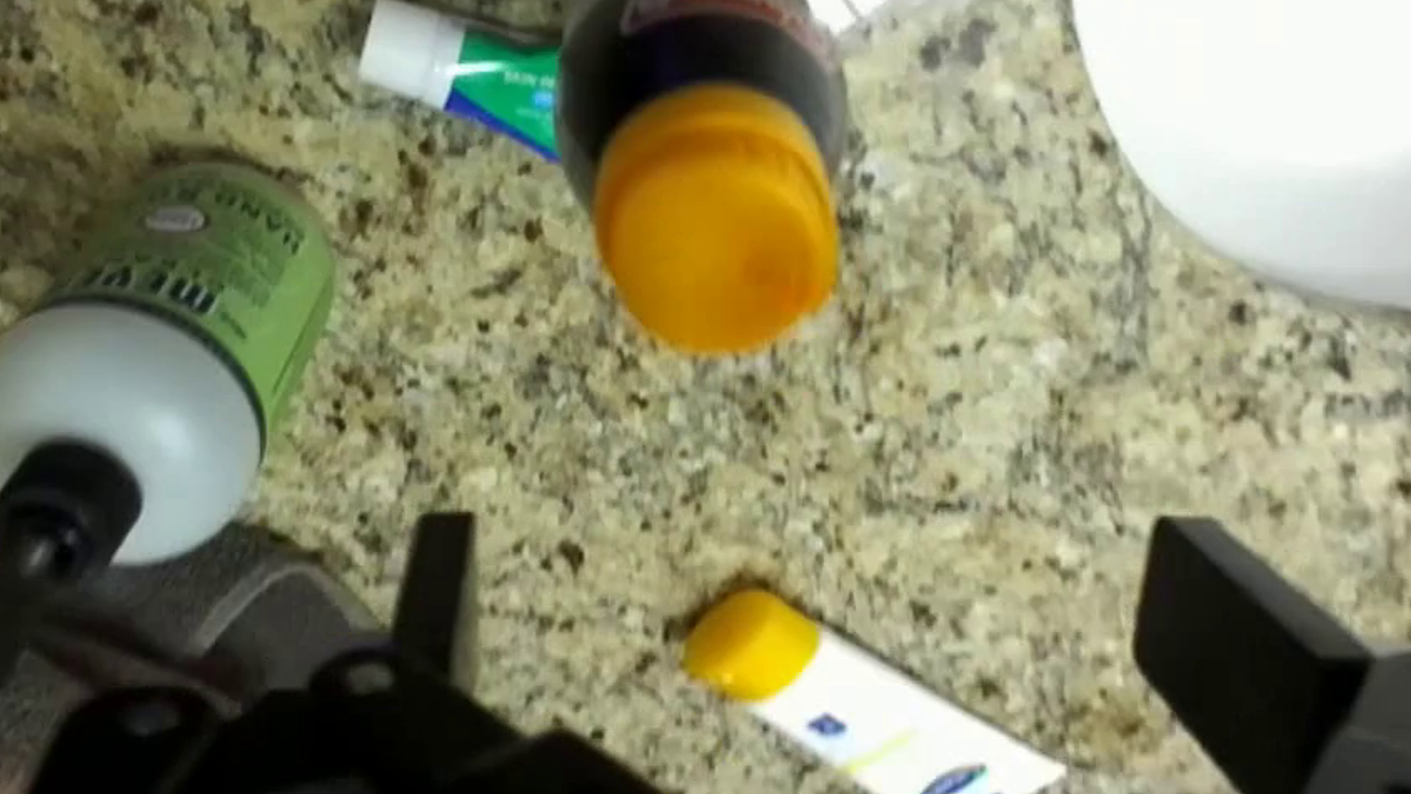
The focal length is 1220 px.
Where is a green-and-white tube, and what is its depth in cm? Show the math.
Position in the image: (511, 87)
Opposite edges: (452, 116), (489, 24)
Size in the image = √((489 − 452)² + (116 − 24)²) = 99 px
Actual size ≈ 2.6 cm
Depth = focal length × actual size / size in the image = 1220 × 2.6 / 99 = 32.0 cm
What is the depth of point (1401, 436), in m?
0.400
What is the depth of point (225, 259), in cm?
31.1
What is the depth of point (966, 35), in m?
0.338
